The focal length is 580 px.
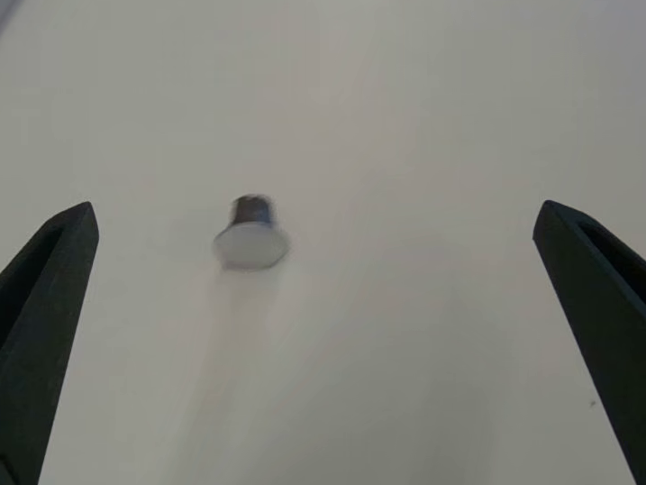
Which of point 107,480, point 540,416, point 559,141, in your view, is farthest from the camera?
point 559,141

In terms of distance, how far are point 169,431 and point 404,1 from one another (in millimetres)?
300

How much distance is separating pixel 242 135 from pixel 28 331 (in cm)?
26.8

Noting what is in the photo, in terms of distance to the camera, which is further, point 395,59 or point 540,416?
point 395,59

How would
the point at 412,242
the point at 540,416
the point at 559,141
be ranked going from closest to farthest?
the point at 540,416 → the point at 412,242 → the point at 559,141

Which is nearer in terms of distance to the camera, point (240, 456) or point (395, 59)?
point (240, 456)

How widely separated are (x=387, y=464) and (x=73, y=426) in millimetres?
153

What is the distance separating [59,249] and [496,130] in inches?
11.83

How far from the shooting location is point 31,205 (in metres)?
0.314

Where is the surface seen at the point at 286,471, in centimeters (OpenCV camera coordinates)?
(-1.8, 10.8, 27.3)

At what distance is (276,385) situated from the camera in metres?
0.288

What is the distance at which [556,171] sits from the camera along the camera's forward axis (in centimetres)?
34.4

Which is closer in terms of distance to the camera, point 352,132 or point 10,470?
point 10,470

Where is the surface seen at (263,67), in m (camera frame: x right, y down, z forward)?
(-0.037, -0.108, 0.358)

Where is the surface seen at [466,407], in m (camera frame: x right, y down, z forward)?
(0.070, 0.081, 0.290)

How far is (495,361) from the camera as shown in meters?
0.300

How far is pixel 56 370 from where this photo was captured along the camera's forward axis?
0.094m

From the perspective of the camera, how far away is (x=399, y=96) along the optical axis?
35.6 centimetres

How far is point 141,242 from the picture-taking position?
12.21 inches

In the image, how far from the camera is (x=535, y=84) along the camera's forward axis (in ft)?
1.201

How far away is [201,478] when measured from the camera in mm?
269

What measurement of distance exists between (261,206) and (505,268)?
135 millimetres

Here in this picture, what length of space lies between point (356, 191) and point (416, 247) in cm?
4.6
